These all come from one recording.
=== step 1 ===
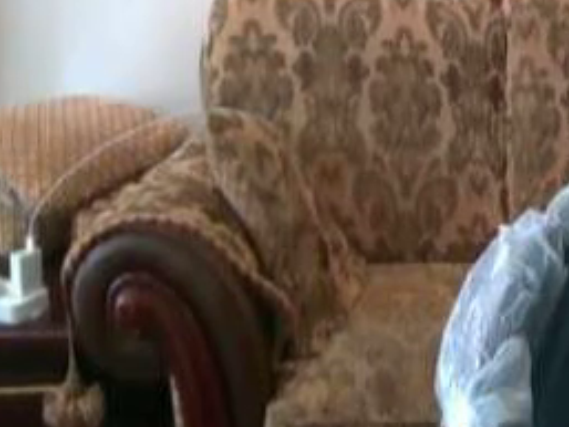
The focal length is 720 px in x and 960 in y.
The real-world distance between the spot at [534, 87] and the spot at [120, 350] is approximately 1.08 meters.
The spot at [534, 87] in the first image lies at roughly 1.73 meters from the camera.
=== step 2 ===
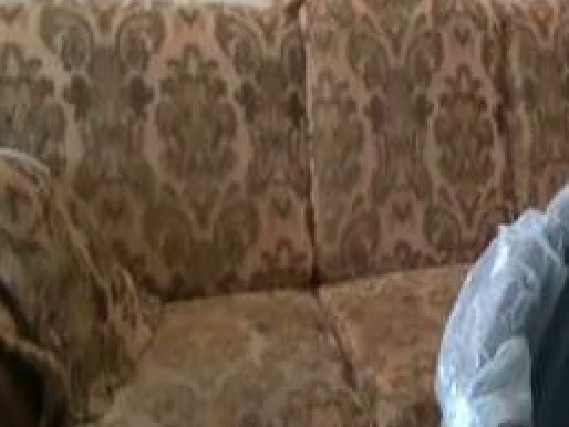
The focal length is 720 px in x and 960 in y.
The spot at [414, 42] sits 1.79 meters from the camera.
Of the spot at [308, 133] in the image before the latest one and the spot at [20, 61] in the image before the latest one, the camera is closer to the spot at [308, 133] in the image before the latest one.
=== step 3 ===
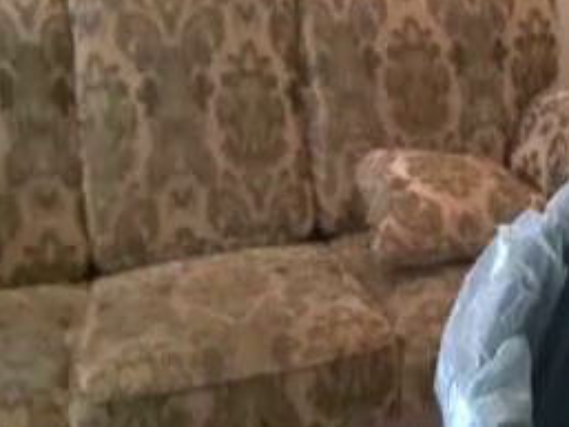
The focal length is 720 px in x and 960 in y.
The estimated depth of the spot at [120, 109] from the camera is 1.80 meters.
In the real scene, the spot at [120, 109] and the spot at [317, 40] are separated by 0.49 meters, point to point.
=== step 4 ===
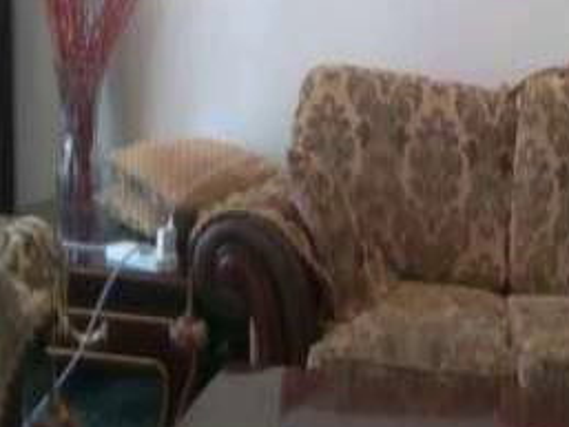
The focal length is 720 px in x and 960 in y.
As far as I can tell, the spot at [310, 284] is 1.93 meters from the camera.
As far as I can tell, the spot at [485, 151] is 2.33 meters from the camera.
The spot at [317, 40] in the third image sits 1.87 meters from the camera.
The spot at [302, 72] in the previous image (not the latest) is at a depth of 1.88 meters.
